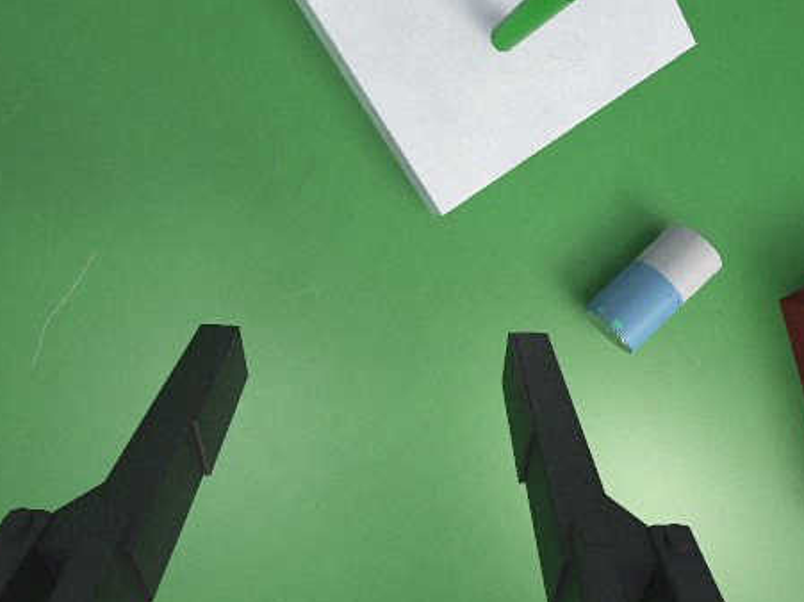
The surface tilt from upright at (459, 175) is 90 degrees.
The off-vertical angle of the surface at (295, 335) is 90 degrees.
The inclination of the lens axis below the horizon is 77 degrees.
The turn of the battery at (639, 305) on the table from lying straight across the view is 44 degrees.
